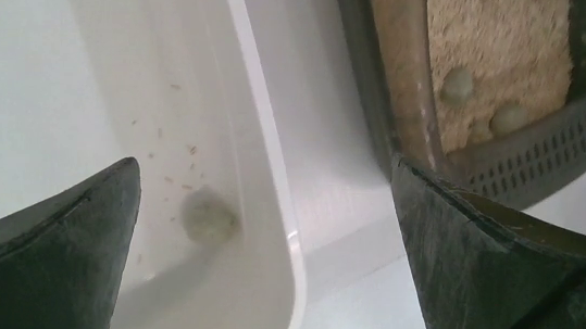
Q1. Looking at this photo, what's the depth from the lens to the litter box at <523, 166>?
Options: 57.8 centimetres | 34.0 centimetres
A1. 34.0 centimetres

